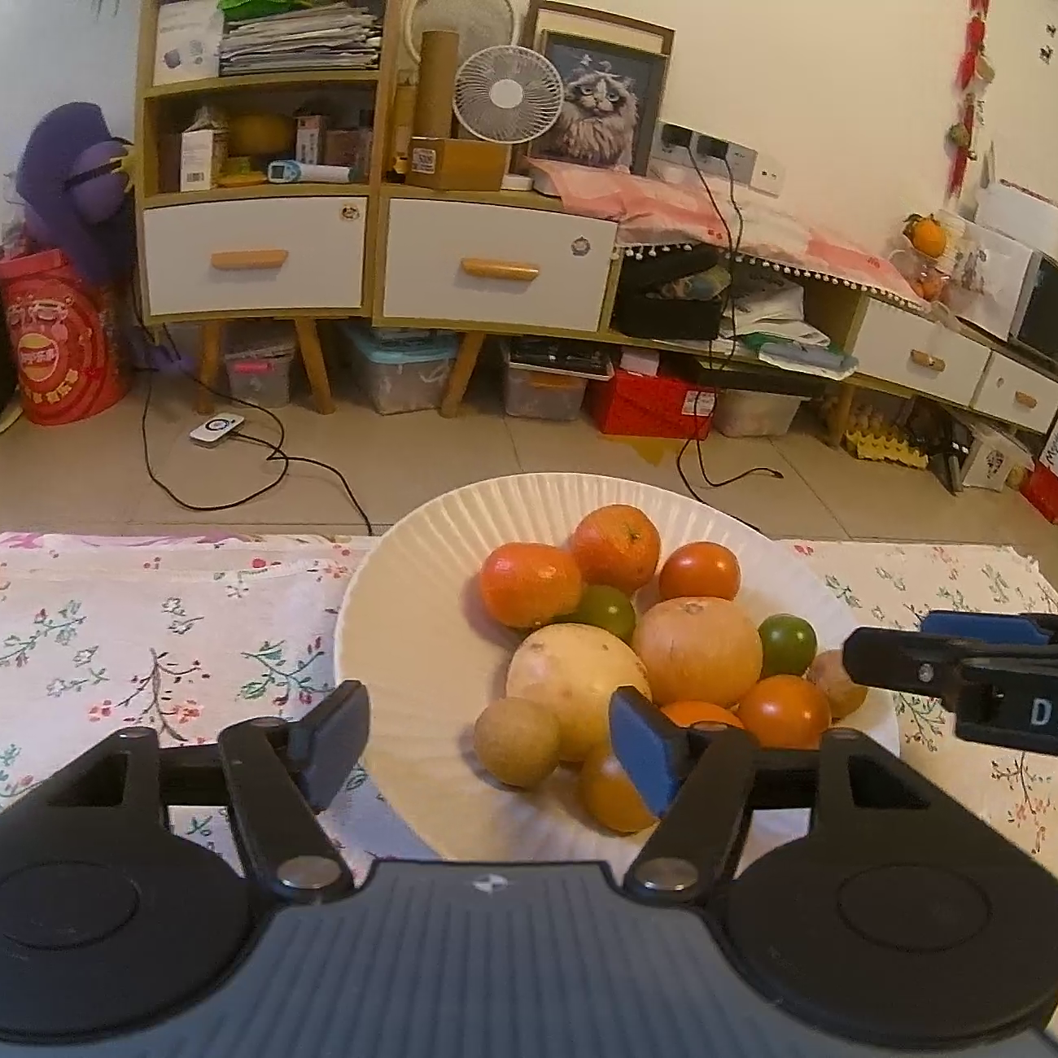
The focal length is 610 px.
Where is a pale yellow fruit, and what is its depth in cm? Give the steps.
Location: (514, 736)
Edge pixels: (516, 698), (516, 786)
Apparent span = 786 − 698 = 88 px
True span ≈ 2.7 cm
Depth = focal length × true span / apparent span = 610 × 2.7 / 88 = 18.7 cm
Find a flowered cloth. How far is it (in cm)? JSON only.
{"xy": [44, 644], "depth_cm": 20.9}
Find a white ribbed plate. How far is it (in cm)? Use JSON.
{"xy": [415, 633], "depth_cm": 21.2}
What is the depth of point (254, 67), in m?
0.612
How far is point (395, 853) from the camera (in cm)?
17.2
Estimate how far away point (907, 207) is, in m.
1.054
